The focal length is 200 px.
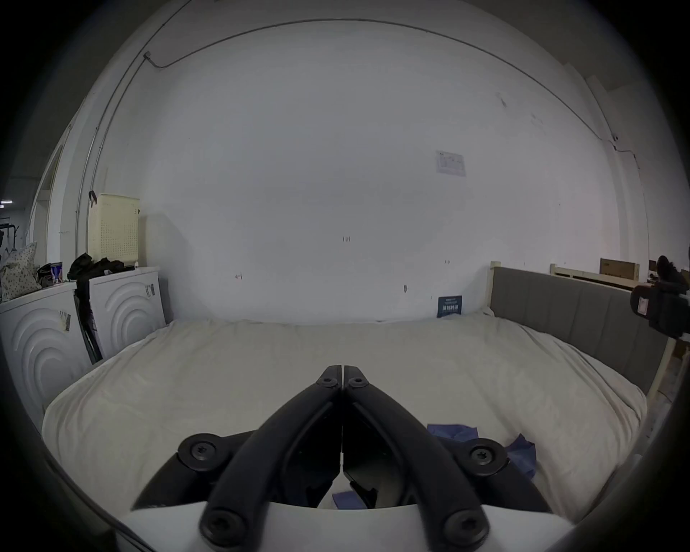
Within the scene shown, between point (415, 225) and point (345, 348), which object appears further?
point (415, 225)

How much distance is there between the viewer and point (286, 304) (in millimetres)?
1135

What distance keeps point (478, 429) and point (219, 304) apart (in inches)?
54.29

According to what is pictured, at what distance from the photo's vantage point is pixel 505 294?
0.932 m

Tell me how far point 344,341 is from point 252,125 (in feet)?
4.552

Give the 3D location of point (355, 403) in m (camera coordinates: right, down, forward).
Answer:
(0.004, 0.052, 0.074)

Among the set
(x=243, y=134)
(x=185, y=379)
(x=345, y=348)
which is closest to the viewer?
(x=185, y=379)

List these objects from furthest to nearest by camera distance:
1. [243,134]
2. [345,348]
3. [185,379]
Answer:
[243,134], [345,348], [185,379]

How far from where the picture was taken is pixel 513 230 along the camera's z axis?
3.688 feet

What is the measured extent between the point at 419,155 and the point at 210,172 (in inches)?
51.80

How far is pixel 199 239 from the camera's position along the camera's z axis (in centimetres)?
107.1

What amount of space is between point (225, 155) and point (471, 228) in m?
1.632

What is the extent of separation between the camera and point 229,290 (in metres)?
1.116

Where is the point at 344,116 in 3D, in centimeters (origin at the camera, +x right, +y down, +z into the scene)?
(-0.4, -97.9, 100.2)

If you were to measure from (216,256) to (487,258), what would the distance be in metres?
1.727

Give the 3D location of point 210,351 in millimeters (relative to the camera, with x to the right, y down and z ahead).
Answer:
(-547, 303, 680)

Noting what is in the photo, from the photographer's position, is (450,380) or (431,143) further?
(431,143)

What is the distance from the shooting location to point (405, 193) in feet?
3.545

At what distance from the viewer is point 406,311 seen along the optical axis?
3.820ft

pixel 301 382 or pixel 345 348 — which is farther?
pixel 345 348

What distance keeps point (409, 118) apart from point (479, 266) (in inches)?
41.79

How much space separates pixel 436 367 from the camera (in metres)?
0.607

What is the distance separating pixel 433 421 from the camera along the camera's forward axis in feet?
1.234
